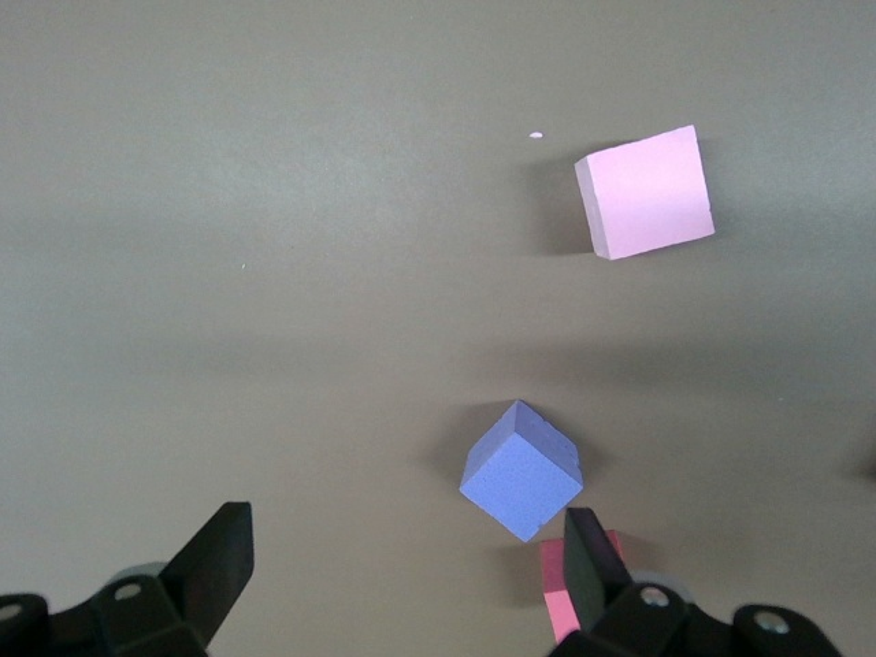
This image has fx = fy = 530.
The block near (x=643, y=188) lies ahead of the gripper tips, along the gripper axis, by 5.8 inches.
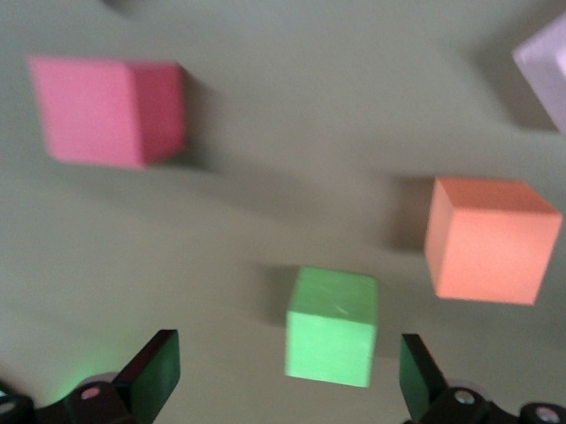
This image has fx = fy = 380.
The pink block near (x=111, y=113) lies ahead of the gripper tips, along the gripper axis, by 2.4 inches.
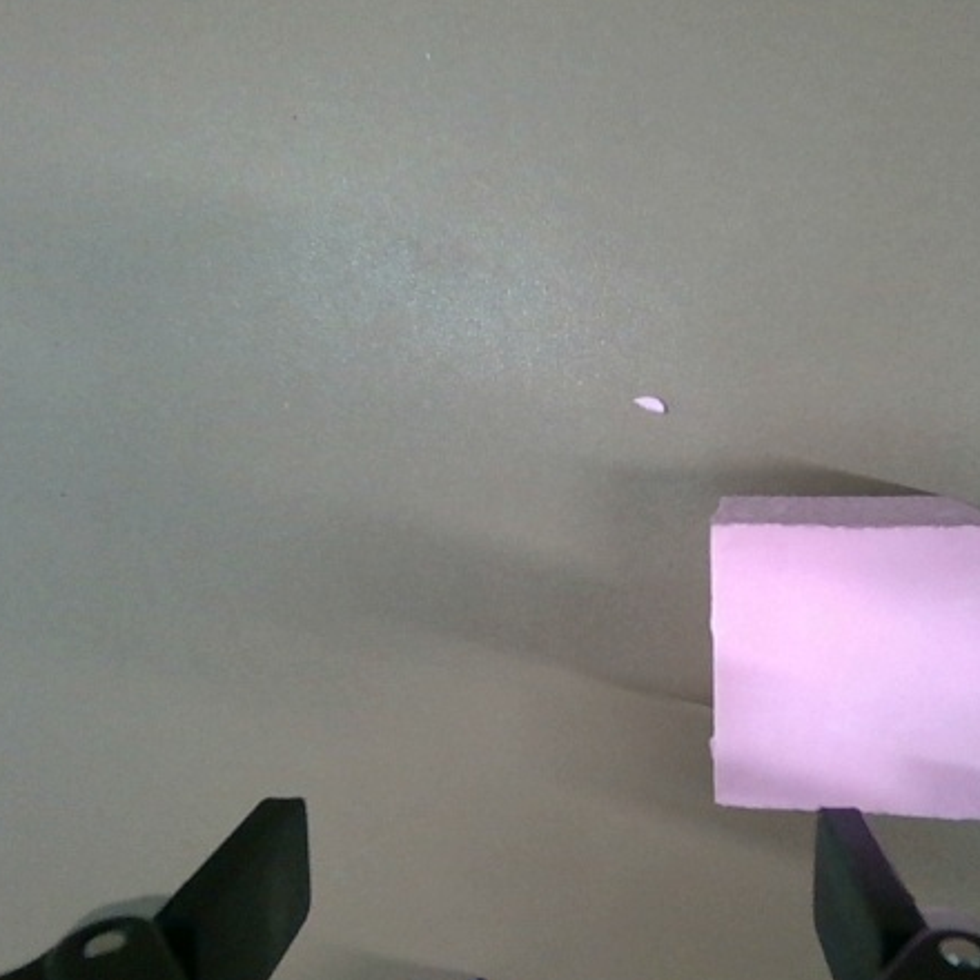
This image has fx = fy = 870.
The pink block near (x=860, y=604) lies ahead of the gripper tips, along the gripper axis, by 0.6 inches.
